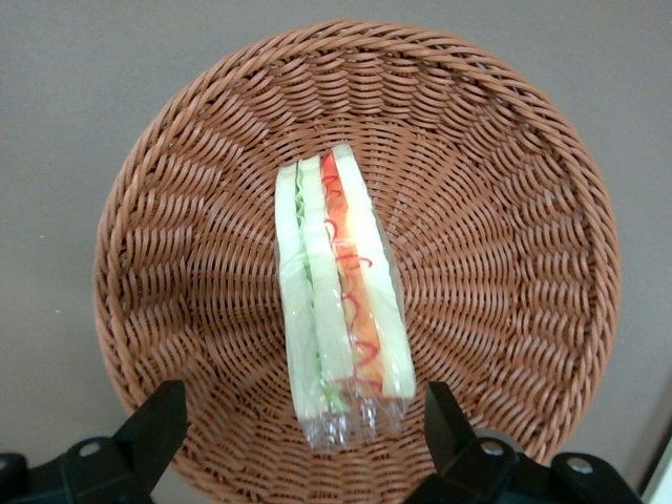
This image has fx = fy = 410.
[request] How far forward, along the gripper's axis, is the reddish-brown wicker basket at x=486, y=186 from the tips of the jaws?
[reply] about 11.9 centimeters
[request] Required end-effector translation to the plastic-wrapped sandwich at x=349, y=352?
[reply] right by 1.6 centimeters, up by 1.7 centimeters and back by 0.5 centimeters
[request] For the next grasp on the reddish-brown wicker basket, shift left or shift right?
[reply] right
